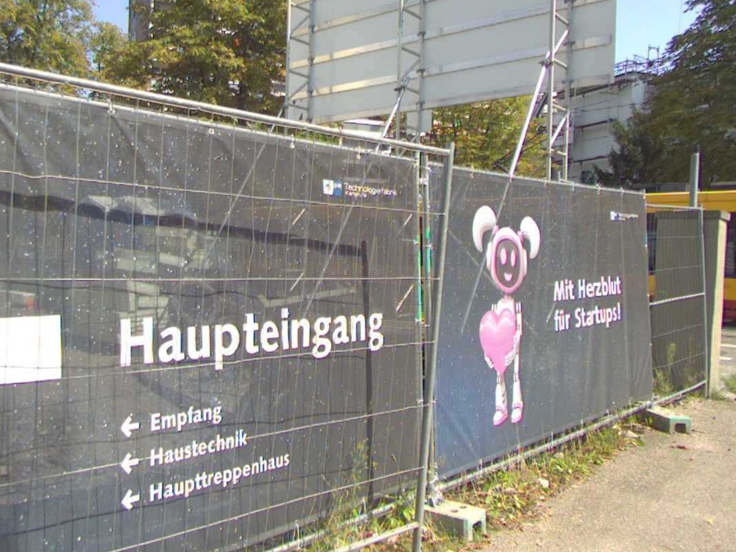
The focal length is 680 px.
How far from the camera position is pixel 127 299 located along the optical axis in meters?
2.43

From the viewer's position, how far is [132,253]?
7.94 ft

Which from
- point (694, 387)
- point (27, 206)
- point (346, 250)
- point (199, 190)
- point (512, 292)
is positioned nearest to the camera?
point (27, 206)

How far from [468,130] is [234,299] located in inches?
1207

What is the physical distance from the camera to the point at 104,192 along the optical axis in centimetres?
236

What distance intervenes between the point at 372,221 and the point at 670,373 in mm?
5895

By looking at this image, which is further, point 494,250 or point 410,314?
point 494,250

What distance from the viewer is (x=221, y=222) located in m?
2.79

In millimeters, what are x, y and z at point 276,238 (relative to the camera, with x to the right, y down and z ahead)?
(-411, -160, 3029)

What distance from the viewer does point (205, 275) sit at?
2.51 metres

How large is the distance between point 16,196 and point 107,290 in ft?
1.53

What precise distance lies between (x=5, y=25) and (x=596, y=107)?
149 feet

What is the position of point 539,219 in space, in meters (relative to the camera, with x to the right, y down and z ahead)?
(1.16, -0.38, 5.02)

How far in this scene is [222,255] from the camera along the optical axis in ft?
9.13

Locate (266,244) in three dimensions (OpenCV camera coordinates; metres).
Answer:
(-0.44, -0.13, 2.94)

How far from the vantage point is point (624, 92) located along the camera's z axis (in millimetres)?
42201

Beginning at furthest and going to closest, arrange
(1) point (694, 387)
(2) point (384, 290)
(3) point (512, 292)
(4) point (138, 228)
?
1. (1) point (694, 387)
2. (3) point (512, 292)
3. (2) point (384, 290)
4. (4) point (138, 228)

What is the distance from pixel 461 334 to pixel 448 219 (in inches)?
26.4

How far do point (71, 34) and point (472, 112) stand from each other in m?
33.3

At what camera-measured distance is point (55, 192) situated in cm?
215

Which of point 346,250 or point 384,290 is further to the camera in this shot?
point 384,290

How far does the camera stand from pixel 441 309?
408cm

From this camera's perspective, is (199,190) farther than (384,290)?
No
